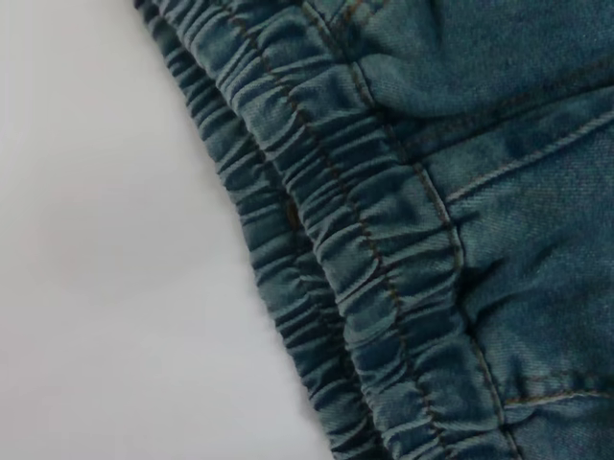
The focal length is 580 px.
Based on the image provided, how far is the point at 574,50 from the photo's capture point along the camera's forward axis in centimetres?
18.1

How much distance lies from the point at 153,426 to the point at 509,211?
0.134 meters

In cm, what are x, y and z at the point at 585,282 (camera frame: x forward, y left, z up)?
(17.7, -8.6, -1.5)

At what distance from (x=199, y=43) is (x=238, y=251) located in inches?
2.68

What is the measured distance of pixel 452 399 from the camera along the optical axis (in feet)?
0.594

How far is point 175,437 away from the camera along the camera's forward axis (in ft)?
0.640

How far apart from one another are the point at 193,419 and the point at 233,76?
0.113m

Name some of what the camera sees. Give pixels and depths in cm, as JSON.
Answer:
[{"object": "gathered waistband", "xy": [326, 249], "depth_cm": 17.9}]

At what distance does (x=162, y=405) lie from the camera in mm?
196

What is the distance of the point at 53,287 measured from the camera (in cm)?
20.1

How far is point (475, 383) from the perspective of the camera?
0.594 ft

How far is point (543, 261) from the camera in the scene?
0.581ft

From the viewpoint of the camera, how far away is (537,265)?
0.583 feet

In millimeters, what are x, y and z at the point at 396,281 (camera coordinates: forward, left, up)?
(177, -29, -15)

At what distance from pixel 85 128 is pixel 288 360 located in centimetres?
10.4
